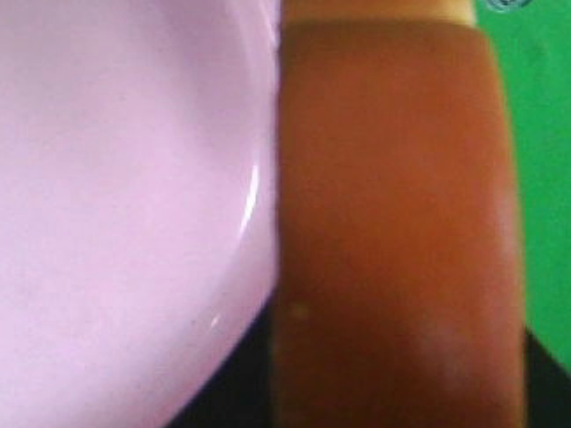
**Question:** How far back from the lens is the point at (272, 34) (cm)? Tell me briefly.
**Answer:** Relative to the camera, the point at (272, 34) sits at a depth of 24.6 cm.

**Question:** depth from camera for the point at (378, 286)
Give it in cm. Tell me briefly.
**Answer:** Relative to the camera, the point at (378, 286) sits at a depth of 6.3 cm.

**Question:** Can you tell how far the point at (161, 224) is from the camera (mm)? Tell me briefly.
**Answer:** The distance from the camera to the point at (161, 224) is 259 mm.

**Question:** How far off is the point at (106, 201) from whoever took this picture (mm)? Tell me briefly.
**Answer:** The range from the camera to the point at (106, 201) is 249 mm.

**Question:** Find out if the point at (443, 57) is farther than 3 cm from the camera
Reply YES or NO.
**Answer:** YES

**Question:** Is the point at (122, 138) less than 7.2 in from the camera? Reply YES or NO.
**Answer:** NO

